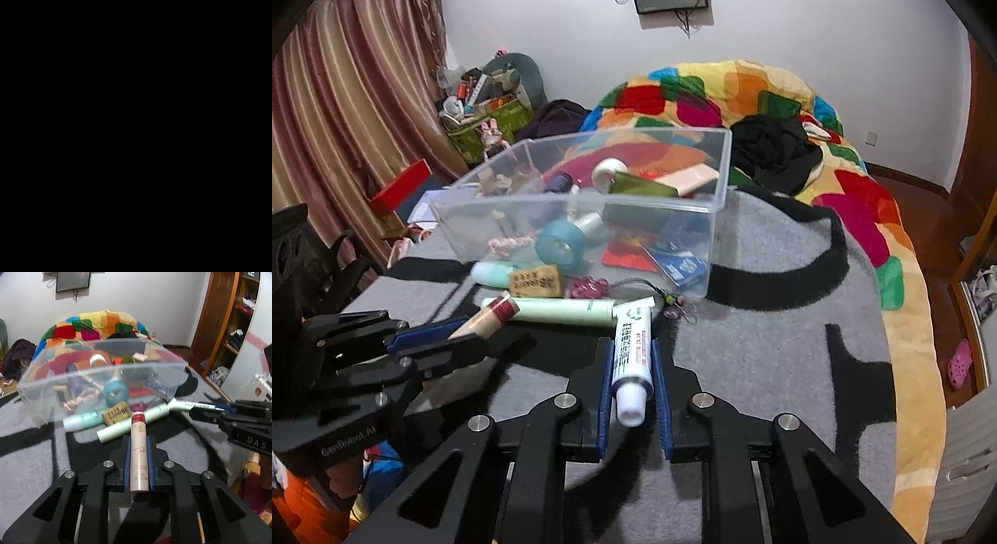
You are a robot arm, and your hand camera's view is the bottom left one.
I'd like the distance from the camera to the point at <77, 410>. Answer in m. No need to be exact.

Around 0.17 m.

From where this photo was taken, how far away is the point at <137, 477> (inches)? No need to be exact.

I'd estimate 3 in.

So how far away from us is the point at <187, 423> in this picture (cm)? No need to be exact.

19 cm or so.

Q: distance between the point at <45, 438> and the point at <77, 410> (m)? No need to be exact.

I get 0.06 m.

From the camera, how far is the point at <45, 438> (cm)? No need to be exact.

Somewhere near 14 cm.

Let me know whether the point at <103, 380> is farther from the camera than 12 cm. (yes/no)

Yes

